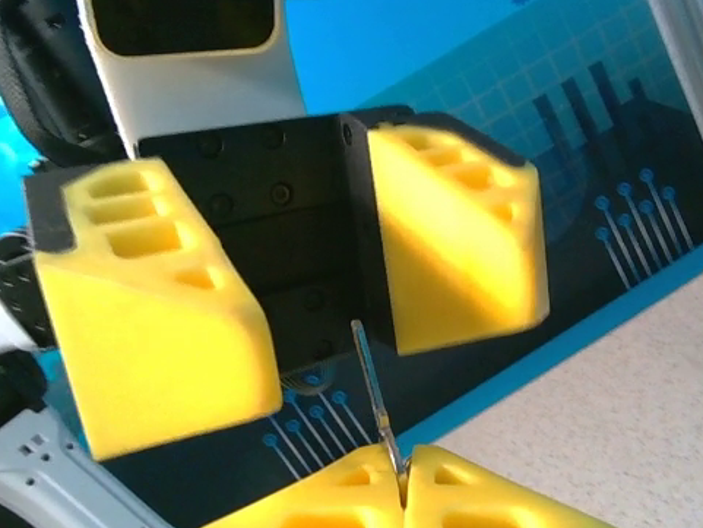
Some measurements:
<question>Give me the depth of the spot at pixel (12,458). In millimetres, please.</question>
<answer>413 millimetres</answer>
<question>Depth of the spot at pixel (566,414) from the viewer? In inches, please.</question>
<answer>24.7 inches</answer>
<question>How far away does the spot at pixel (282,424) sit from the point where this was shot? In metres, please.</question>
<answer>0.781 metres</answer>
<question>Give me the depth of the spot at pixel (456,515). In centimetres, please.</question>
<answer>7.1 centimetres</answer>
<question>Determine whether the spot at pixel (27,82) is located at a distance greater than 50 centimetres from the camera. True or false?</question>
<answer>false</answer>
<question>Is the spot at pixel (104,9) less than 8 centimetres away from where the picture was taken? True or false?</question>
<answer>false</answer>
